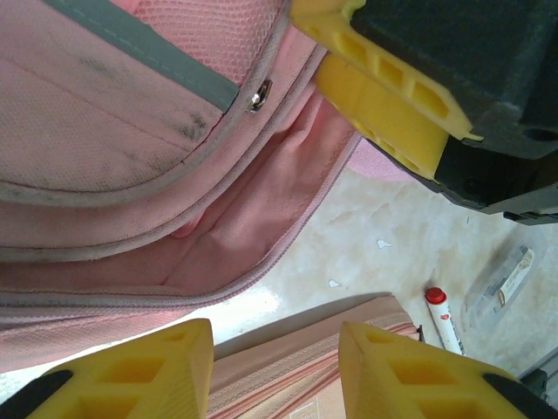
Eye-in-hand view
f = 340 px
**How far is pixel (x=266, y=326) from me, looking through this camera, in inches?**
8.5

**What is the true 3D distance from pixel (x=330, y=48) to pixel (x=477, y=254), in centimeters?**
31.7

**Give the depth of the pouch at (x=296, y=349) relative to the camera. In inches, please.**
8.5

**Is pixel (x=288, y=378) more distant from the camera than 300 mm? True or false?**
False.

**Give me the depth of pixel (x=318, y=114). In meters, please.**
0.160

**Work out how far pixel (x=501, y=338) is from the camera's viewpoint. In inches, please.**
15.1

